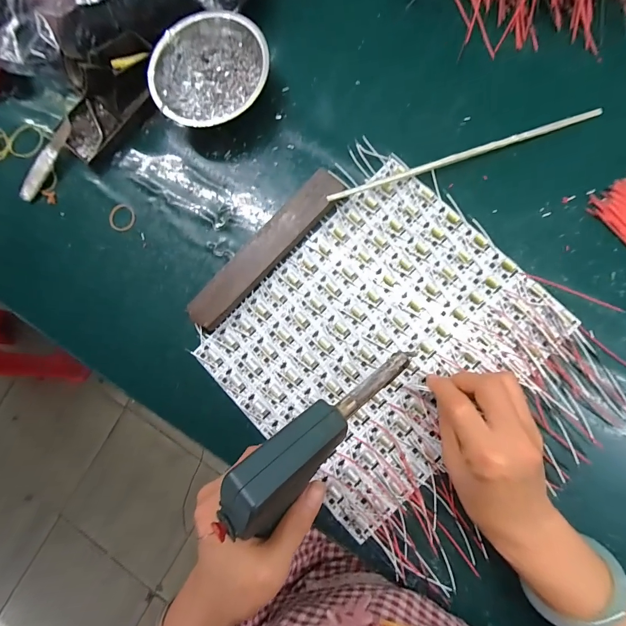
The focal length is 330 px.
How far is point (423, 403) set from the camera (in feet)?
1.015

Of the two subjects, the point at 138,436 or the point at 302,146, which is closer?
the point at 302,146

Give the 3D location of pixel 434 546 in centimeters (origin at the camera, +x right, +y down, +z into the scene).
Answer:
(10.7, 20.7, 29.4)

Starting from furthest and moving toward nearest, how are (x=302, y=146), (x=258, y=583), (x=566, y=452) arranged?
1. (x=302, y=146)
2. (x=566, y=452)
3. (x=258, y=583)

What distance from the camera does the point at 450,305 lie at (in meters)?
0.324

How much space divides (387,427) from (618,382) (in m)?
0.213

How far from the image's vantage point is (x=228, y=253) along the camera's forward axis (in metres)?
0.357

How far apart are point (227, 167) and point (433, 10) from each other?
0.277 m

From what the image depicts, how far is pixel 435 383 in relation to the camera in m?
0.285

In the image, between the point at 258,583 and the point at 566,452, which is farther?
the point at 566,452

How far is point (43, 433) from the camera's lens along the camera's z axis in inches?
47.28

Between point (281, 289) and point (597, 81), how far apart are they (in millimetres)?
379

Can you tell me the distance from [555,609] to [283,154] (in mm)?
457

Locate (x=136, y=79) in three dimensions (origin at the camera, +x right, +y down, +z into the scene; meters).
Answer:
(-0.191, -0.253, 0.360)

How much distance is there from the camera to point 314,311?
33.7 cm

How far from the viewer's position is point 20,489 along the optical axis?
121.3 centimetres

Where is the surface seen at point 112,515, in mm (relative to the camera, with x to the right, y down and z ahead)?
(-710, 718, 1178)

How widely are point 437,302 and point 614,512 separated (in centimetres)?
23.9

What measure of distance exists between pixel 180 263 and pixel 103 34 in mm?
256

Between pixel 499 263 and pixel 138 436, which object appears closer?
pixel 499 263

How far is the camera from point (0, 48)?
36.7 cm

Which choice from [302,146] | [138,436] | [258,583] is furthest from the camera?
[138,436]

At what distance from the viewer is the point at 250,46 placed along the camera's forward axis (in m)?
0.358
